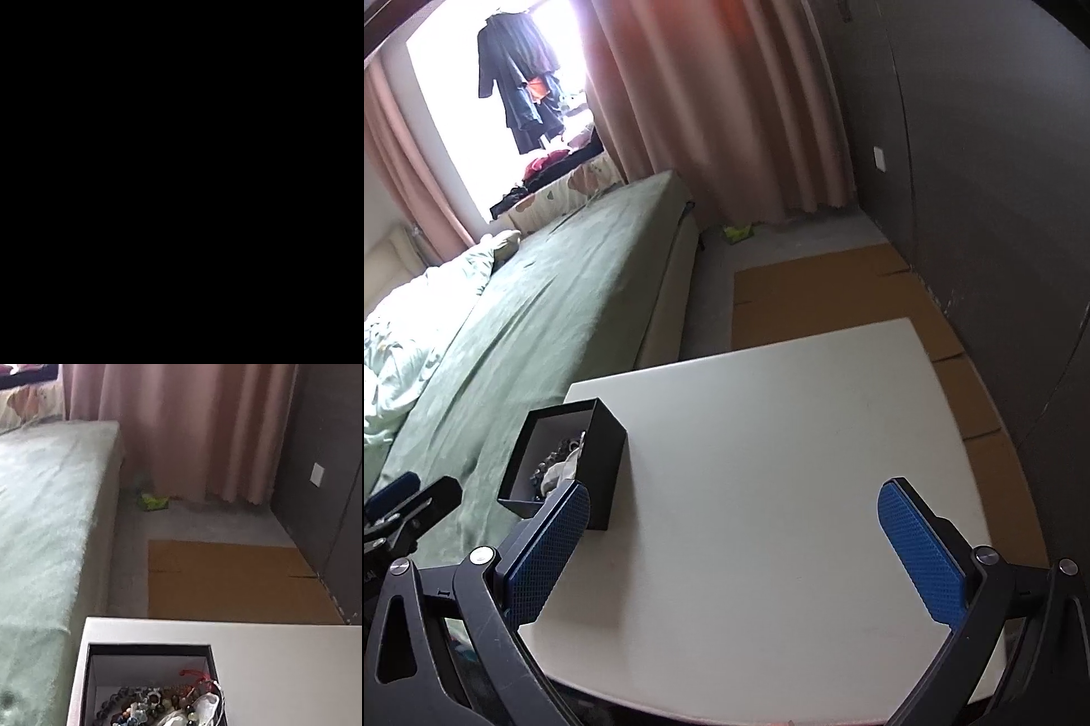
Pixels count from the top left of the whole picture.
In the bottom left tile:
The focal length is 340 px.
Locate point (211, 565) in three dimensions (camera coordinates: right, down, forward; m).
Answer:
(0.115, 0.077, 1.280)

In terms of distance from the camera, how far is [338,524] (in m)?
1.155

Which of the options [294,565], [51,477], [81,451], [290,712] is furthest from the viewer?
[294,565]

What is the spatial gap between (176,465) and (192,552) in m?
0.484

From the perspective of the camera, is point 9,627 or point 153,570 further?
point 153,570

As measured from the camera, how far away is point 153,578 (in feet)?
3.870

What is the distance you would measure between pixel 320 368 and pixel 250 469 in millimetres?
625

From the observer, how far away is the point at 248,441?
5.182 feet

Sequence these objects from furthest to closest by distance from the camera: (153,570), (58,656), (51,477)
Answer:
(153,570), (51,477), (58,656)

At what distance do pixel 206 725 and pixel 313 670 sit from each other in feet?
0.557

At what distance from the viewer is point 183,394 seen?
143.3 centimetres

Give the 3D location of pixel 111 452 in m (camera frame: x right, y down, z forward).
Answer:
(-0.219, -0.303, 1.054)

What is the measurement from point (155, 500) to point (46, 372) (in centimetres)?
88.8

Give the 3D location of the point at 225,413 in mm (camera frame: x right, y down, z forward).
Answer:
(194, -618, 1490)

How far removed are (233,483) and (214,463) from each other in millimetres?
144

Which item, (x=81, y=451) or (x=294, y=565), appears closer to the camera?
(x=81, y=451)

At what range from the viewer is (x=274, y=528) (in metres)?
1.640

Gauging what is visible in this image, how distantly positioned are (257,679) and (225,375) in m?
1.418

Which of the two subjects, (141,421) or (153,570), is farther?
(141,421)

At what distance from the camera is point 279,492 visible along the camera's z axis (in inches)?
67.32

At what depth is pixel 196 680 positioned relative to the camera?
269mm

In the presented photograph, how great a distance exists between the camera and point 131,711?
0.228 metres

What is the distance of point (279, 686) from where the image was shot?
0.304 m
